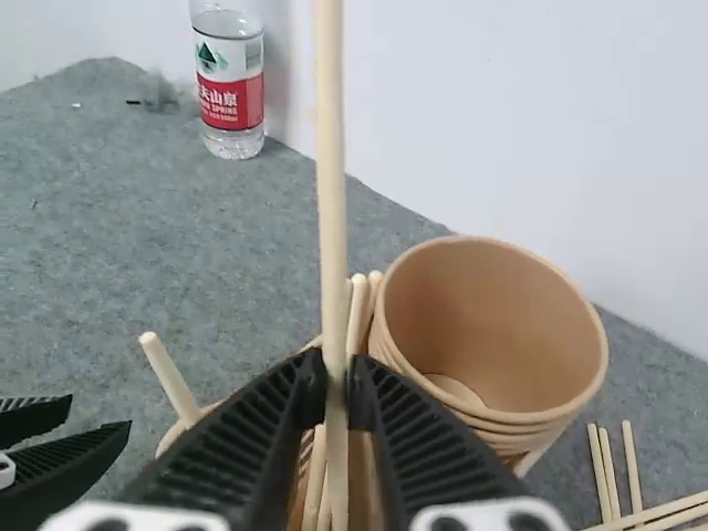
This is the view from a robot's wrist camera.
<question>Depth reading at the wall near column 498, row 111? I need it in cm. No need to be exact. Digits only.</question>
<answer>43</answer>
<question>For the point at column 95, row 83 and the point at column 183, row 268, how much farther from the camera is the first? I need it in cm. No need to be exact. Digits only.</question>
<answer>19</answer>
<question>which one is more distant the point at column 483, row 72 or the point at column 357, row 138</question>
<answer>point at column 357, row 138</answer>
<question>Could you estimate how far the point at column 528, row 239 is from the camera? I need it in cm. No need to be exact. Digits only.</question>
<answer>48</answer>
<question>Report the depth value at the point at column 71, row 256. I need it in cm. No need to be exact. Digits only.</question>
<answer>41</answer>
<question>What's the camera's distance to the point at column 352, row 267? I need it in cm. No need to be exact. Digits only.</question>
<answer>44</answer>
<question>distance the wall near column 498, row 111 and the point at column 352, row 267
I need it in cm. No need to be exact. Digits only.</question>
<answer>18</answer>
